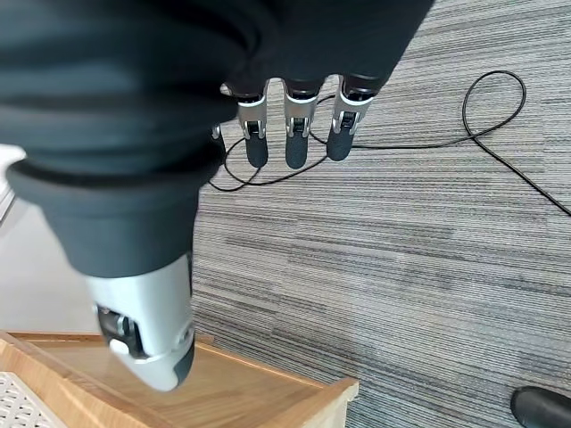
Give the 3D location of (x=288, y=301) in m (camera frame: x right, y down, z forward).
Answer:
(0.037, 0.163, 0.614)

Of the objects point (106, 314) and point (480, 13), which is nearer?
point (106, 314)

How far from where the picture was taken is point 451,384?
460 millimetres

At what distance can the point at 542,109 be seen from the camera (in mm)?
528

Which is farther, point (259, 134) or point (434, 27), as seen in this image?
point (434, 27)

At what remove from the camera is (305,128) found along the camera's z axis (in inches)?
6.20

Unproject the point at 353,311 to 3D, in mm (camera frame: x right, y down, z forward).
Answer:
(161, 166, 554)

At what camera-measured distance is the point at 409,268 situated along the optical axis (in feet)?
1.77

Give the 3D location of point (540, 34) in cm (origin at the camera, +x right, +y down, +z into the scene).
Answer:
(56.1, -40.3, 57.2)

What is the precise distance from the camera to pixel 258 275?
2.176 feet

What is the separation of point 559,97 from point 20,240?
1.06 m

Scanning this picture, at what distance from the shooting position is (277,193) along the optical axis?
0.72 meters

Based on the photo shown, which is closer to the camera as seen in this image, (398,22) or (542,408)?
(398,22)

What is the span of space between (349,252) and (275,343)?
9.78 inches

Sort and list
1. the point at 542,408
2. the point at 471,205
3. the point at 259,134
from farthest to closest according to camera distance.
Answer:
the point at 471,205 > the point at 542,408 > the point at 259,134

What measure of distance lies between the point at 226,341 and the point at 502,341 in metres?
0.52

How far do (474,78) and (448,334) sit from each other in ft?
1.74

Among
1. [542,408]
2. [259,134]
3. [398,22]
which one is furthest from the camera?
[542,408]

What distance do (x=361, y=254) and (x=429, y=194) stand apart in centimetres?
17.9

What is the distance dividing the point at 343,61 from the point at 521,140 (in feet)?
2.14

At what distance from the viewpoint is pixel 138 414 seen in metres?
0.23

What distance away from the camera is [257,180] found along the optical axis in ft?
2.48

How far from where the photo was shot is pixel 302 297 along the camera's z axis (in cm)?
60.4
